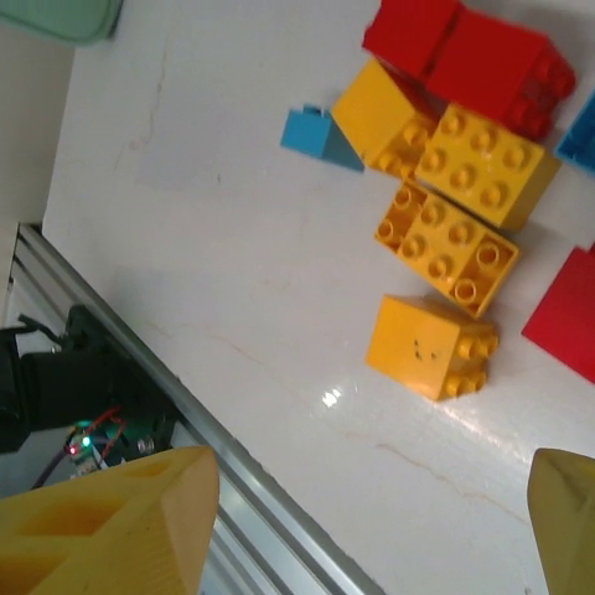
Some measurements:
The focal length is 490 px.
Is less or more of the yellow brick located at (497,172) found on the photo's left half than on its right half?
less
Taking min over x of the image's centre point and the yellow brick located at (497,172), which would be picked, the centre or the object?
the centre
